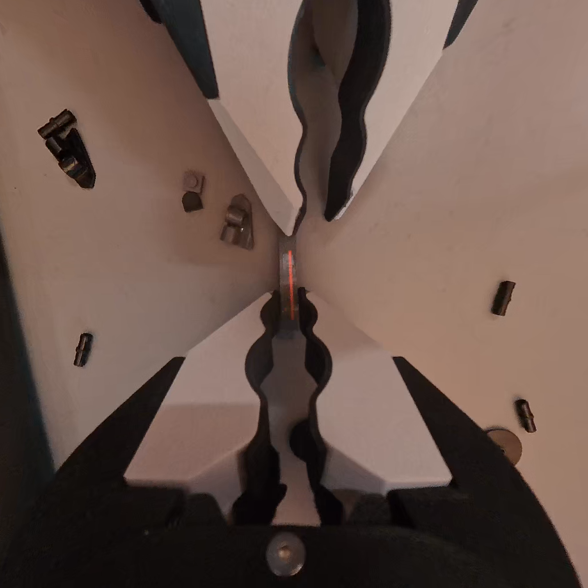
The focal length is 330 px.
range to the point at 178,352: 160 mm
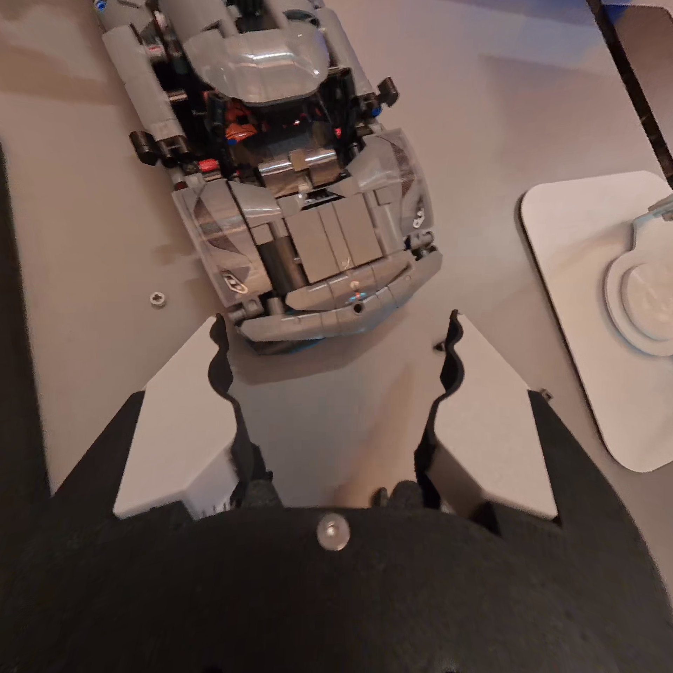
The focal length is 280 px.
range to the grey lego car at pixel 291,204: 130 mm
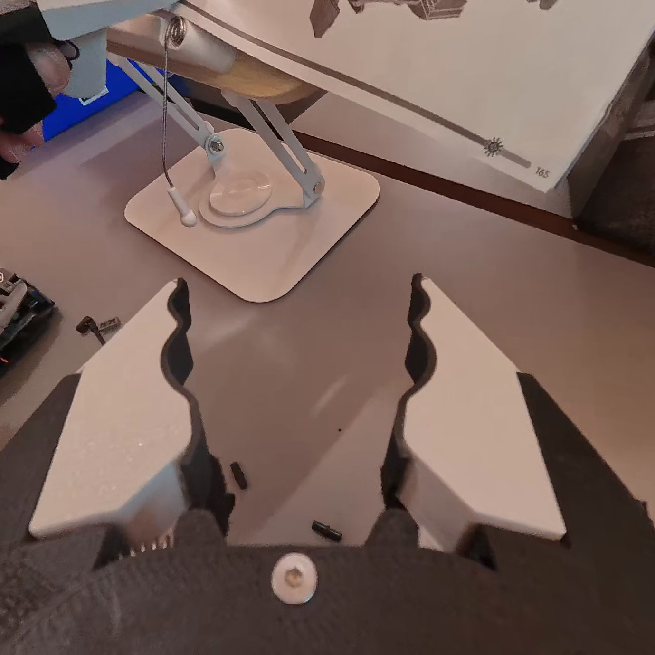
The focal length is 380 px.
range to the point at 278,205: 341 mm
